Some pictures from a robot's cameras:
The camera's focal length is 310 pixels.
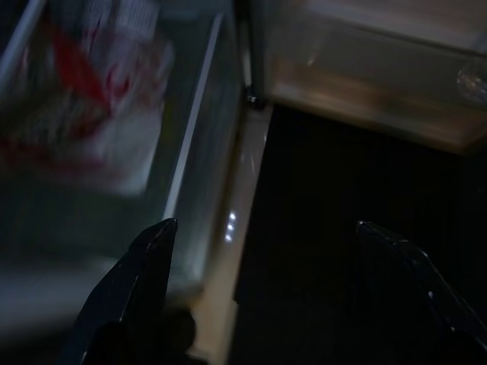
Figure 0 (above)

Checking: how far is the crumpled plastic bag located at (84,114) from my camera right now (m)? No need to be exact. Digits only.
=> 0.21
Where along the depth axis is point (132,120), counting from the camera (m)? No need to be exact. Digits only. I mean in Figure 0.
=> 0.23
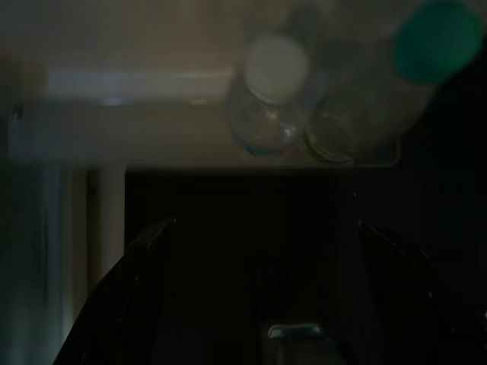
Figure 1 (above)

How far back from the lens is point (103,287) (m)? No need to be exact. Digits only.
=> 0.07
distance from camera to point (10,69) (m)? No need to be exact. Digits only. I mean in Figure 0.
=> 0.17
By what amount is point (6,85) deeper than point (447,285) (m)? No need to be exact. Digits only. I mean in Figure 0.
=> 0.10
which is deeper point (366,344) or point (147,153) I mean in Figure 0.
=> point (366,344)
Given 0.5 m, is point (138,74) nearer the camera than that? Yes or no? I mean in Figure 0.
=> Yes
